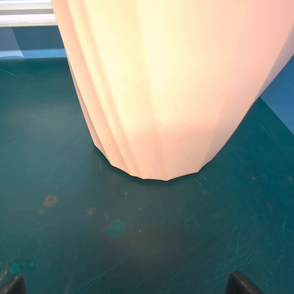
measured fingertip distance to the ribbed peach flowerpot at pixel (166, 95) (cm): 10
